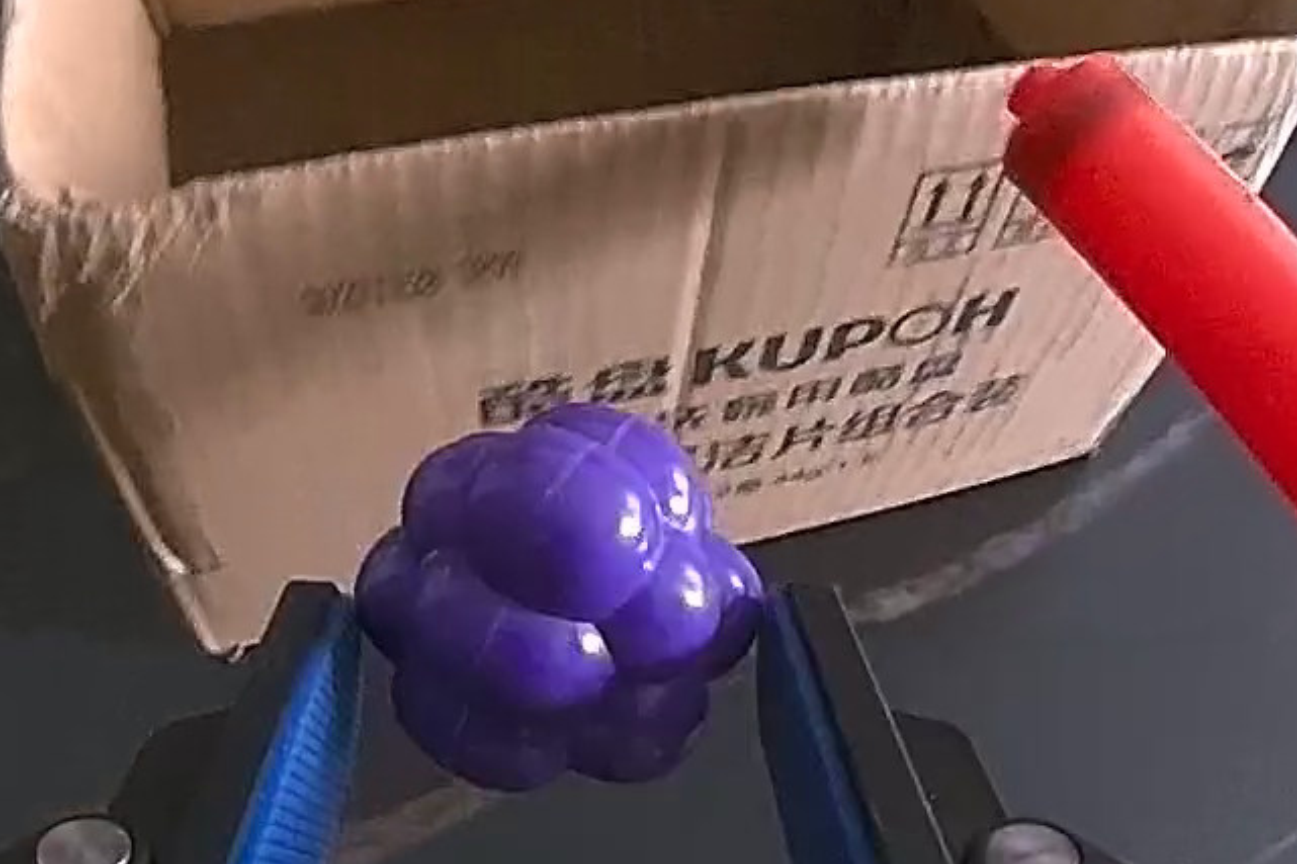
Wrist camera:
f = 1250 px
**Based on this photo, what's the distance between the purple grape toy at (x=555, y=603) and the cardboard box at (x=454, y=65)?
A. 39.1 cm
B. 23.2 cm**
B.

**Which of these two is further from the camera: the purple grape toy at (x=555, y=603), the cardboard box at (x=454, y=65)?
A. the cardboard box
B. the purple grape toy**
A.

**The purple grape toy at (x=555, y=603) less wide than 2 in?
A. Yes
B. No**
A.

